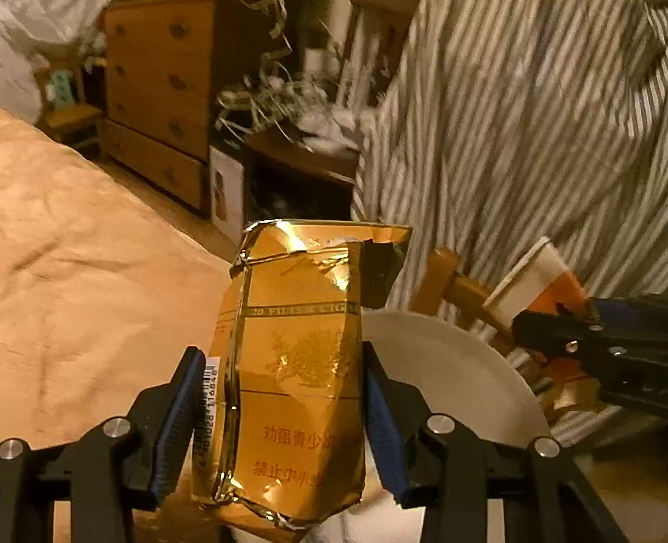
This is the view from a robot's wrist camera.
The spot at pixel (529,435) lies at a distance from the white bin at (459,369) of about 0.100 meters.
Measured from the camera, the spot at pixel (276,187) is 1.029 meters away.
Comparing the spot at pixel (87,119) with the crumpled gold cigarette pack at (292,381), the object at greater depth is the spot at pixel (87,119).
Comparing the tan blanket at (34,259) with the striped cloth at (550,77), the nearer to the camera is the tan blanket.
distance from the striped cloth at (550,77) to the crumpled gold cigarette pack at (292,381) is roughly 0.708 meters
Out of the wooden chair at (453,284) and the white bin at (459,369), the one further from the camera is the wooden chair.
